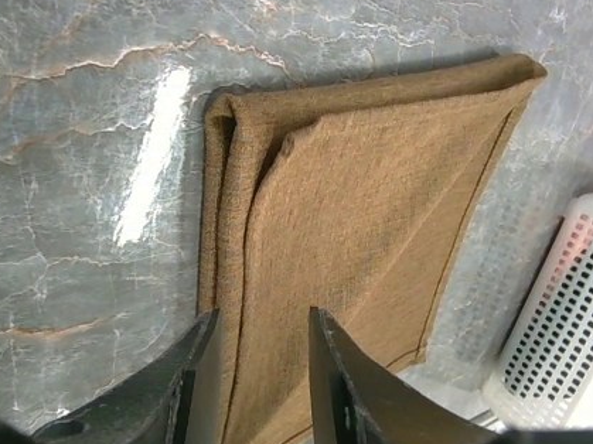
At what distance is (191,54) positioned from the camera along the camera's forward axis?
7.34 inches

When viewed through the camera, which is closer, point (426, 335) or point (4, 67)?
point (4, 67)

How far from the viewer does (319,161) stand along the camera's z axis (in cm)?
23.4

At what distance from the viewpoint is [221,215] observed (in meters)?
0.214

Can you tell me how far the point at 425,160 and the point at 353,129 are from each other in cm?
8.0

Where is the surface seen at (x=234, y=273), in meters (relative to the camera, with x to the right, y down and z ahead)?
(-0.026, 0.021, 0.227)

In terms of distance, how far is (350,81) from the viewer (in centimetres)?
25.2

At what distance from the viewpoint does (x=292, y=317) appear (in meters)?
0.285

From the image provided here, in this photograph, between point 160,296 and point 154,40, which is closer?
point 154,40

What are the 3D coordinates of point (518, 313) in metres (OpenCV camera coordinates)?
(0.258, 0.107, 0.652)

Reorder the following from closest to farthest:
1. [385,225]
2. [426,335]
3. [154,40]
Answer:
[154,40], [385,225], [426,335]

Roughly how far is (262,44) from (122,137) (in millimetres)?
64

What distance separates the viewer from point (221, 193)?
0.213 m

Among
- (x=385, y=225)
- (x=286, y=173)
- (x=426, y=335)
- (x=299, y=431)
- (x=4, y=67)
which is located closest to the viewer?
(x=4, y=67)

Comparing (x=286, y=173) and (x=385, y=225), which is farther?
(x=385, y=225)

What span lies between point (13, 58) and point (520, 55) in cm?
28.3

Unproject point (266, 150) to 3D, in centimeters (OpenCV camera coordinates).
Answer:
(-1.1, -2.6, 20.8)

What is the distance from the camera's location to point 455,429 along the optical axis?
0.241 feet

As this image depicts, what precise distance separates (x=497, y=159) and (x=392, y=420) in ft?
1.078

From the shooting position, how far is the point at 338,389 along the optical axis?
0.092 m

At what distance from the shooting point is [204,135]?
204 millimetres

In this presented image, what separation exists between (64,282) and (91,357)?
0.127ft
